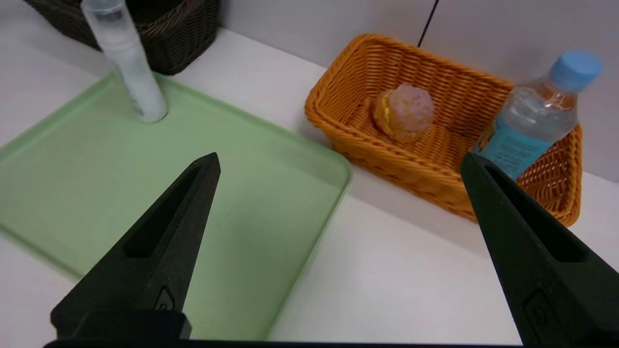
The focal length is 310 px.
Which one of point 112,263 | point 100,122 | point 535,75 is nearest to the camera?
point 112,263

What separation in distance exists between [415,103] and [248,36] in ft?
1.07

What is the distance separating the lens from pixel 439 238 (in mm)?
361

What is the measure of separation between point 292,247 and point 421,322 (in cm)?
14.9

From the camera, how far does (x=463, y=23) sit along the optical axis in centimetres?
37.5

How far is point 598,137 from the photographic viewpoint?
0.40 m

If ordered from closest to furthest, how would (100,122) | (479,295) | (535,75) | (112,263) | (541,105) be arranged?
(112,263)
(541,105)
(479,295)
(535,75)
(100,122)

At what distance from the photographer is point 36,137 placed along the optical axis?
1.268ft

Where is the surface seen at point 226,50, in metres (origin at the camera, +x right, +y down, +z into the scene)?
(-0.144, -0.210, 0.524)

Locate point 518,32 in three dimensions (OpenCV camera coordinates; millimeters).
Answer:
(236, -164, 355)

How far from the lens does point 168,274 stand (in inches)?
2.96

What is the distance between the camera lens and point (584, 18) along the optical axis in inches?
12.59

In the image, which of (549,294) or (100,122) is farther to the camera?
(100,122)

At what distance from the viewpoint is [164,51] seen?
1.385 ft

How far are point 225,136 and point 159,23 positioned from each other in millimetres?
156

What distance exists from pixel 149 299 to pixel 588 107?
1.638 ft

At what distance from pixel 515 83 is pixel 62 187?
56.0 cm

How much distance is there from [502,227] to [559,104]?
264 millimetres

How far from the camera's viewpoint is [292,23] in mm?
483

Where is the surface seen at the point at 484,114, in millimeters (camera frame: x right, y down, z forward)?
(233, -83, 420)

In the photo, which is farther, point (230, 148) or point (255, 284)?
point (230, 148)

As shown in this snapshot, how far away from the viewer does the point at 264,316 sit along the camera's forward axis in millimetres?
297

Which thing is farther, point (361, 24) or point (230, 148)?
point (361, 24)
